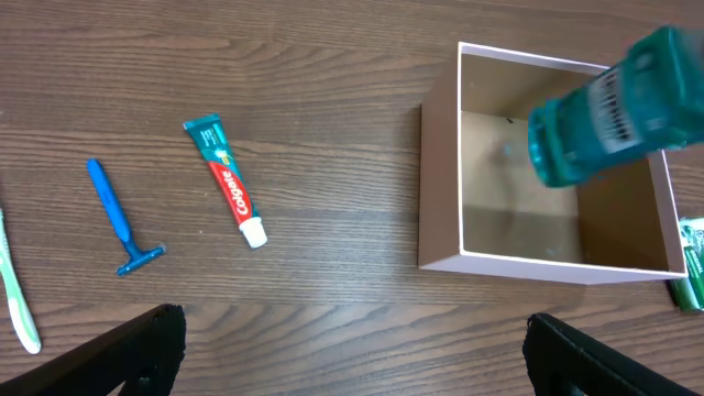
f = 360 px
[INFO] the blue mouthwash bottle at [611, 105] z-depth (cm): 23.1
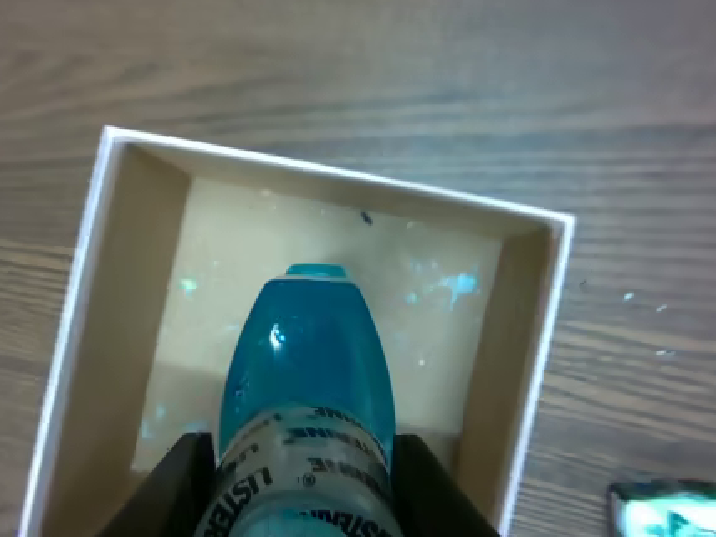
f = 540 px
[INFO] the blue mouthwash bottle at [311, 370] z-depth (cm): 10.8
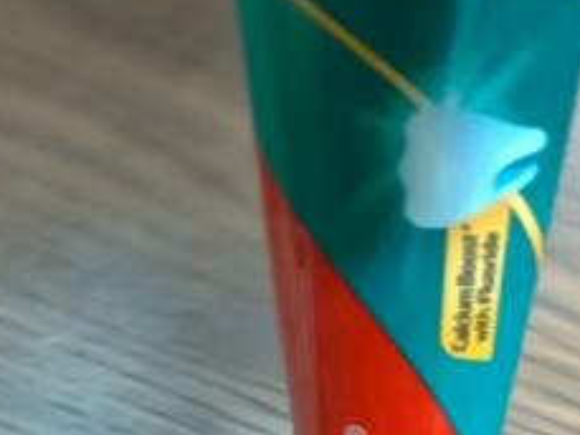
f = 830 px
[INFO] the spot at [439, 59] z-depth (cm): 4.9
